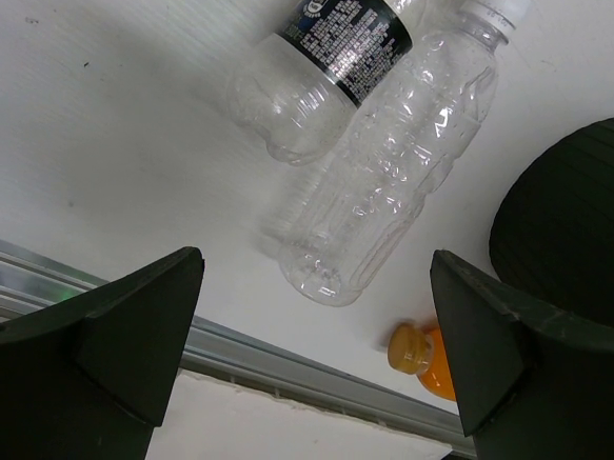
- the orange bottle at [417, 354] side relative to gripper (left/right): right
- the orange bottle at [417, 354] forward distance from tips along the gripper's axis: 2 in
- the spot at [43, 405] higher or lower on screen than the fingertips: lower
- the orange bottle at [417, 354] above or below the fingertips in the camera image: below
